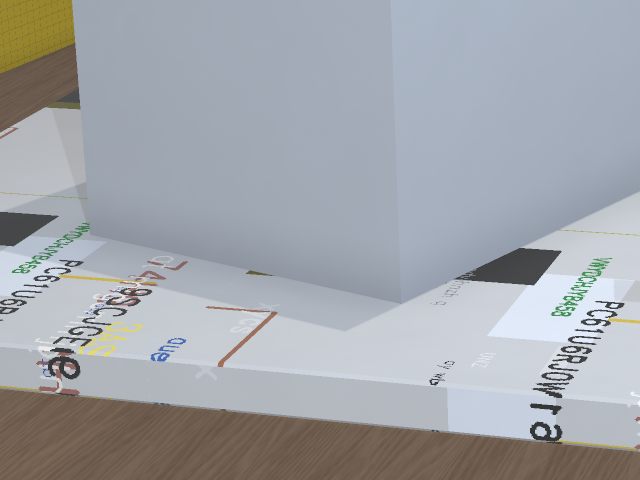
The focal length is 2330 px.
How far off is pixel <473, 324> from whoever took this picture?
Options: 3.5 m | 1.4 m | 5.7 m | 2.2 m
1.4 m
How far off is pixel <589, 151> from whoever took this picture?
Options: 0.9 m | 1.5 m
1.5 m
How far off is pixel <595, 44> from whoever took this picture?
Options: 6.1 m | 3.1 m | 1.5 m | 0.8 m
1.5 m
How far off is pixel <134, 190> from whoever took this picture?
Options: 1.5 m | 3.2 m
1.5 m
